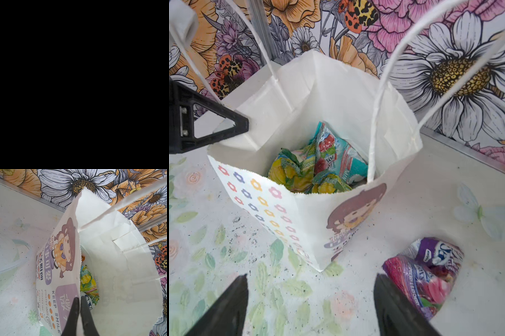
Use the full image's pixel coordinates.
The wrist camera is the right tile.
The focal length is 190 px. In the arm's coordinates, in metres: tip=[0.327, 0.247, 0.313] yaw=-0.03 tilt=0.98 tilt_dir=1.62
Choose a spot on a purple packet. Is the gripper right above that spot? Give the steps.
Purple packet: at (425, 277)
Spot straight below the gripper: (329, 289)
Offset right in the picture ≈ 0.146 m
Offset up in the picture ≈ 0.012 m
Picture right, in the arm's axes = (cos(yaw), sin(yaw)) = (cos(-0.03), sin(-0.03)) = (1.000, -0.030)
Picture up, in the arm's axes = (-sin(yaw), cos(yaw)) = (0.030, 1.000)
Move = offset right × picture right + offset up × picture up = 0.146 × (1.000, -0.030) + 0.012 × (0.030, 1.000) = (0.146, 0.008) m
Target = tip + move = (0.327, 0.247) + (0.146, 0.008) = (0.473, 0.255) m
Length of the move = √(0.146² + 0.008²) = 0.146 m
Lined up (within 0.02 m)? 0.146 ≥ 0.02, so no
